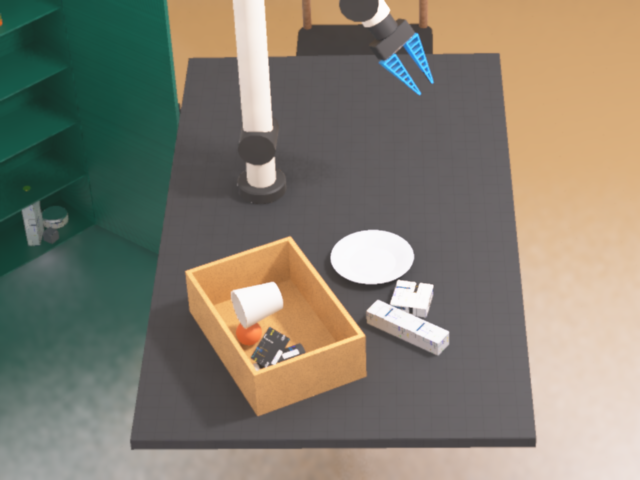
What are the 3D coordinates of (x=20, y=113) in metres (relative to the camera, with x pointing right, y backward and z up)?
(-0.939, -5.427, 0.396)

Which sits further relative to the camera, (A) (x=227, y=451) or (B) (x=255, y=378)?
(A) (x=227, y=451)

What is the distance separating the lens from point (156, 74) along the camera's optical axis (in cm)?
502.6

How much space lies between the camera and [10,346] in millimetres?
5220

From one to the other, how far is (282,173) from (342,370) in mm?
731

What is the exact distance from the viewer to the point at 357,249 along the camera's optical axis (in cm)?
410.0

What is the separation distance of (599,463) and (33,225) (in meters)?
1.960

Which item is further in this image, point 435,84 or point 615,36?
point 615,36

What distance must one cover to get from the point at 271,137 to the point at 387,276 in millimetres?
450

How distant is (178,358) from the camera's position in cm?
384.1

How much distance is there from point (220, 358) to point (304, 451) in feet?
3.521

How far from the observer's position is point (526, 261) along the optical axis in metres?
5.436

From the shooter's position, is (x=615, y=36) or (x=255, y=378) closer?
(x=255, y=378)

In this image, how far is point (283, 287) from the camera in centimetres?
400.8

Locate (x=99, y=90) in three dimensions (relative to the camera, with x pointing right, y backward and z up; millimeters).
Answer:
(-667, -5242, 453)

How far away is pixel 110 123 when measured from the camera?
529.9 centimetres

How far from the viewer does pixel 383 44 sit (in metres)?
3.979
